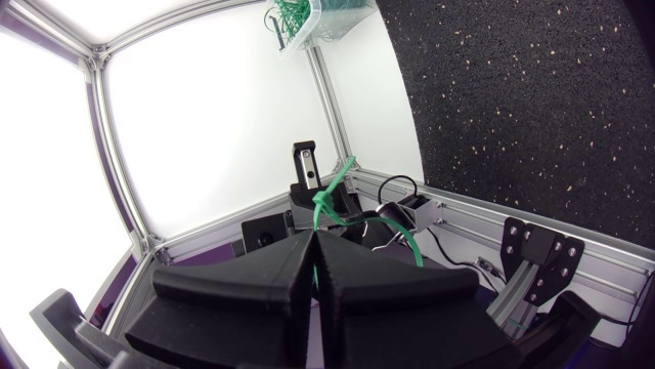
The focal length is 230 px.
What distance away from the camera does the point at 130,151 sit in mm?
574

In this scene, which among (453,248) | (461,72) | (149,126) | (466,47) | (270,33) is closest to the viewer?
(466,47)

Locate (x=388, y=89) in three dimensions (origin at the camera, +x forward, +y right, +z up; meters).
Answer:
(0.505, 0.165, 0.195)

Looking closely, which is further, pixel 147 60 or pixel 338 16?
pixel 147 60

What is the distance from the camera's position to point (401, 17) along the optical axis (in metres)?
0.35

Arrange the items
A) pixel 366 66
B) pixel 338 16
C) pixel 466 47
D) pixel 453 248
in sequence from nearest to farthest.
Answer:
1. pixel 466 47
2. pixel 338 16
3. pixel 453 248
4. pixel 366 66

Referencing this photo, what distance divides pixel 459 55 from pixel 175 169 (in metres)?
0.79

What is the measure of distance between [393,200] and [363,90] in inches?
12.02

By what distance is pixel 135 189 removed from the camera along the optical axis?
59.6 centimetres

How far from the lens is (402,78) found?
42.9 cm

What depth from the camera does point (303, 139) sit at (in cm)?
79.5

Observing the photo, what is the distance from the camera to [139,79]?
549mm

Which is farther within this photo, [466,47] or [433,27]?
[433,27]

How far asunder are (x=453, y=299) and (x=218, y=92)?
30.00 inches

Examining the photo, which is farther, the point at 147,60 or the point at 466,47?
the point at 147,60

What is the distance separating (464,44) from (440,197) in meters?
0.29

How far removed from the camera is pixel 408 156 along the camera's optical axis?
530 millimetres

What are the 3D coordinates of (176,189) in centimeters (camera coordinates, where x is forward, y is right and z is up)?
(65.1, -45.5, -5.2)

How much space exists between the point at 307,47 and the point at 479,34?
1.528ft

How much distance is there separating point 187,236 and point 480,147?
0.80 meters

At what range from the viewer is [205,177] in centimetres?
68.3

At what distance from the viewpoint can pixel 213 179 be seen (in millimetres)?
693

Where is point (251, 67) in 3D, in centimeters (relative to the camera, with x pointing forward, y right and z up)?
(68.2, -21.7, 34.4)
